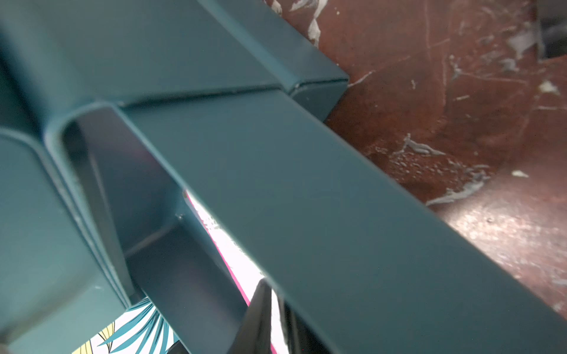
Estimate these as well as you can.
Prompt: Need depth of the point at (x=495, y=49) from the camera. Use inches. Reply in plain English.
Response: Close to 3.8 inches.

Prompt: What's the straight distance from the point at (x=481, y=35) over to the point at (x=366, y=62), in inches? Reply in plain English.
Response: Just about 2.1 inches.

Prompt: Guess how far the point at (x=481, y=35) is from the lens. Use inches. Reply in plain English.
Response: Depth: 3.9 inches.

Prompt: what is distance of the point at (x=366, y=62) to the camera
Use inches. Reply in plain English.
Response: Its depth is about 5.2 inches.

Prompt: Find the depth of the point at (x=509, y=237). Use inches. Reply in plain English.
Response: Approximately 4.6 inches.

Prompt: what depth is the point at (x=444, y=106) at
Use inches. Reply in plain English.
Response: About 4.6 inches.

